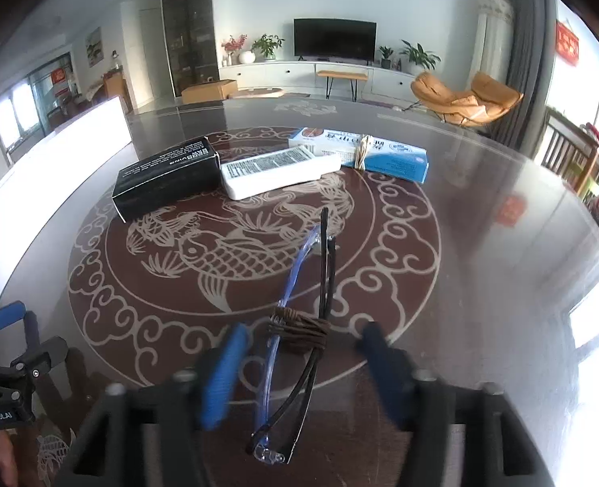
Are the camera and the white box near column 278, row 171 separated by more than 9 centimeters?
[A] No
[B] Yes

B

Are the camera and the blue-and-white box near column 398, row 160 separated by more than 50 centimeters?
[A] Yes
[B] No

B

Are the camera and the round table near column 478, row 212 separated by more than 50 centimeters?
[A] No
[B] Yes

A

